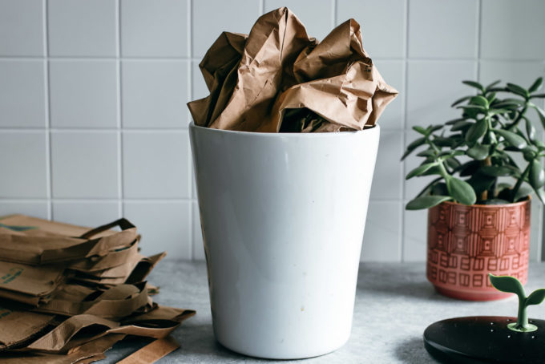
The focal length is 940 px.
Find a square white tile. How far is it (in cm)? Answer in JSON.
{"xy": [411, 165], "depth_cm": 141.8}
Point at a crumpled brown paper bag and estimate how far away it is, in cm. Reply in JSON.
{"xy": [290, 79], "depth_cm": 106.1}
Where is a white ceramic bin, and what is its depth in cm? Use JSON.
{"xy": [283, 236], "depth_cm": 103.3}
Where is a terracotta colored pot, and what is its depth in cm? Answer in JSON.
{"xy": [477, 248], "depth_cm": 122.4}
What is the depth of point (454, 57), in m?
1.397
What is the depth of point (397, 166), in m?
1.419
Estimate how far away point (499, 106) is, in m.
1.248
